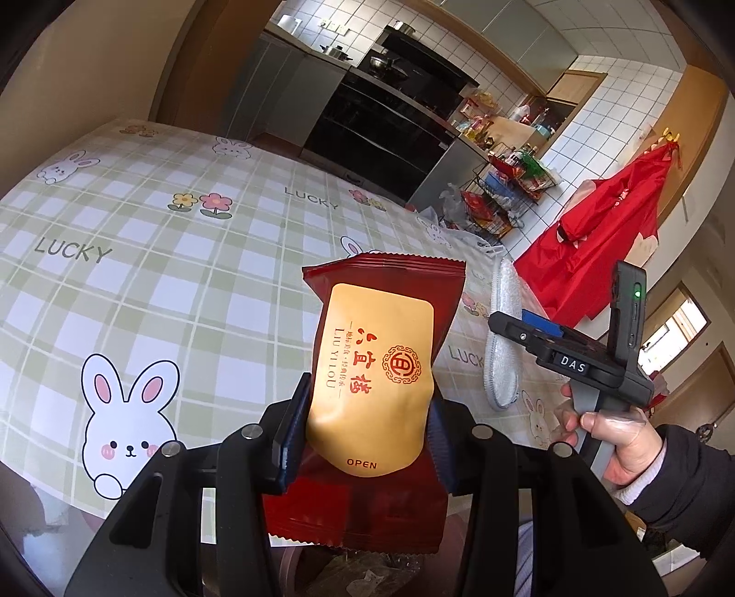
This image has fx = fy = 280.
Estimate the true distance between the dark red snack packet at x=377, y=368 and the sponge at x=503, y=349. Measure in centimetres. About 17.7 centimetres
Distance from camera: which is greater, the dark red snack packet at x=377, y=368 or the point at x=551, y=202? The point at x=551, y=202
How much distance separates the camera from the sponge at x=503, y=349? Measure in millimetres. About 229 millimetres
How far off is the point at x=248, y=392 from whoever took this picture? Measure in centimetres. About 17.6 centimetres
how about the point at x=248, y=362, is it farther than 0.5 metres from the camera Nope
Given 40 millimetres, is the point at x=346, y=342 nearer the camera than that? Nope
